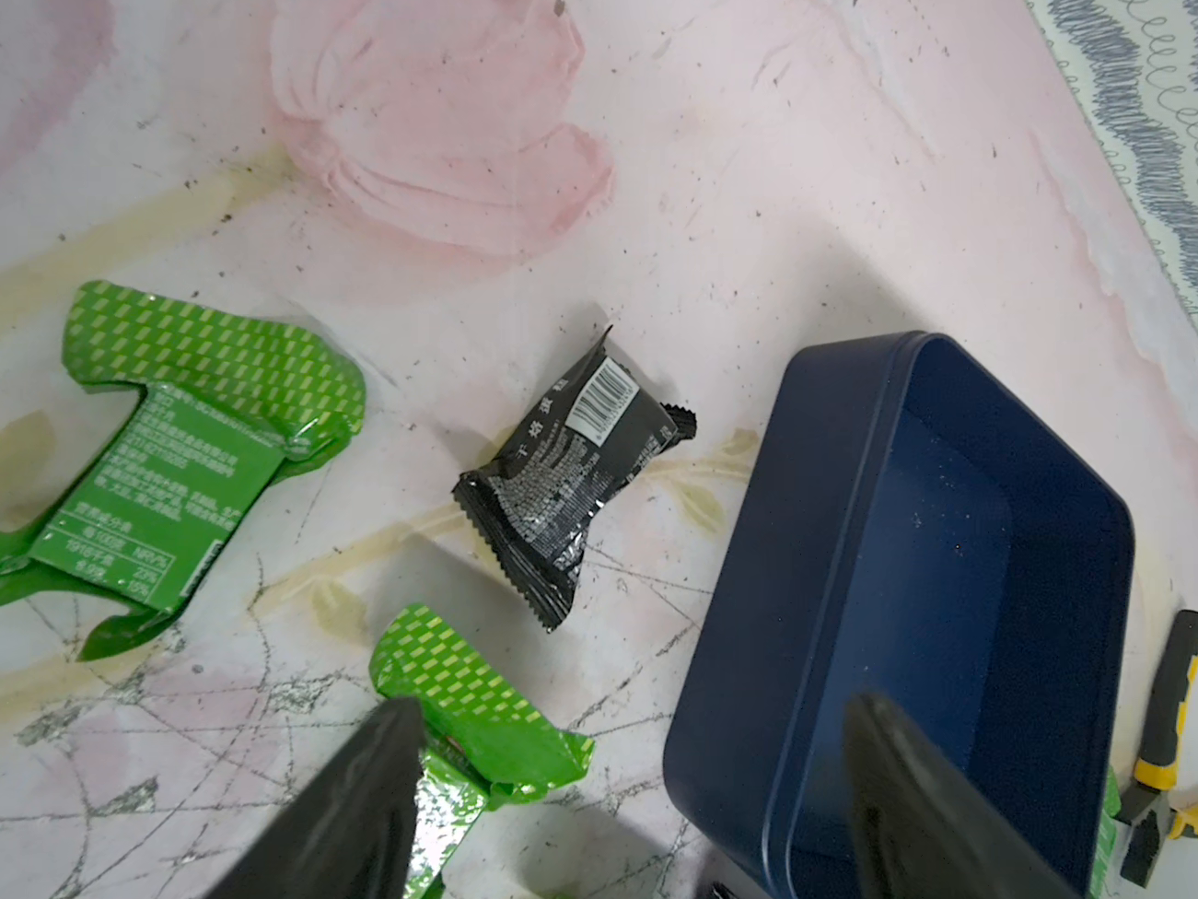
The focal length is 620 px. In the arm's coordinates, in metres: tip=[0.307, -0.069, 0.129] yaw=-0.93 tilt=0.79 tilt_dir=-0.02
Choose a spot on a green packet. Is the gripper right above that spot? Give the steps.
Green packet: at (428, 665)
Going straight down, the gripper lands at: (441, 602)
Offset right in the picture ≈ -0.008 m
Offset up in the picture ≈ -0.011 m
Picture right, in the arm's axes = (cos(yaw), sin(yaw)) = (cos(-0.93), sin(-0.93)) = (0.598, -0.802)
Picture up, in the arm's axes = (-sin(yaw), cos(yaw)) = (0.802, 0.598)
Move = offset right × picture right + offset up × picture up = -0.008 × (0.598, -0.802) + (-0.011) × (0.802, 0.598) = (-0.014, 0.000) m
Goal = tip + move = (0.307, -0.069) + (-0.014, 0.000) = (0.293, -0.069) m
Length of the move = √((-0.014)² + 0.000²) = 0.014 m
Lined up (within 0.02 m)? 0.014 < 0.02, so yes
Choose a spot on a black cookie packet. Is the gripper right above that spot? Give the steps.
Black cookie packet: at (594, 427)
Going straight down, the gripper lands at: (441, 602)
Offset right in the picture ≈ 0.037 m
Offset up in the picture ≈ 0.048 m
Picture right, in the arm's axes = (cos(yaw), sin(yaw)) = (cos(-0.93), sin(-0.93)) = (0.598, -0.802)
Picture up, in the arm's axes = (-sin(yaw), cos(yaw)) = (0.802, 0.598)
Move = offset right × picture right + offset up × picture up = 0.037 × (0.598, -0.802) + 0.048 × (0.802, 0.598) = (0.061, -0.001) m
Goal = tip + move = (0.307, -0.069) + (0.061, -0.001) = (0.368, -0.070) m
Length of the move = √(0.061² + (-0.001)²) = 0.061 m
Lined up (within 0.02 m)? 0.061 ≥ 0.02, so no
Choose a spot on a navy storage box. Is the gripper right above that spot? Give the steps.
Navy storage box: at (925, 573)
Going straight down, the gripper lands at: (441, 602)
Offset right in the picture ≈ 0.234 m
Offset up in the picture ≈ -0.012 m (measured parallel to the ground, though from here the point appears above the landing spot)
Picture right, in the arm's axes = (cos(yaw), sin(yaw)) = (cos(-0.93), sin(-0.93)) = (0.598, -0.802)
Picture up, in the arm's axes = (-sin(yaw), cos(yaw)) = (0.802, 0.598)
Move = offset right × picture right + offset up × picture up = 0.234 × (0.598, -0.802) + (-0.012) × (0.802, 0.598) = (0.130, -0.195) m
Goal = tip + move = (0.307, -0.069) + (0.130, -0.195) = (0.437, -0.264) m
Length of the move = √(0.130² + (-0.195)²) = 0.234 m
Lined up (within 0.02 m)? 0.234 ≥ 0.02, so no
